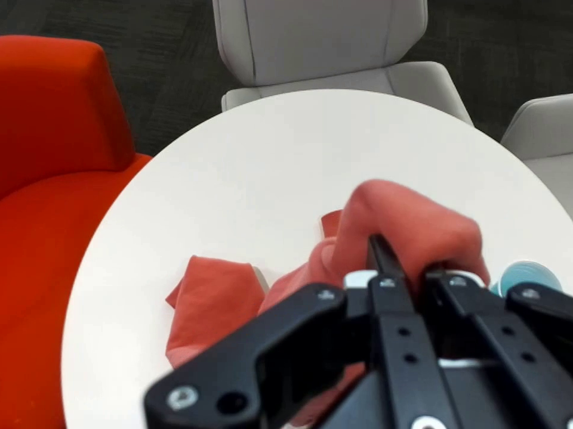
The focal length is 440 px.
[INFO] farther object (the spot at pixel 224,83 | the shirt at 414,217): spot at pixel 224,83
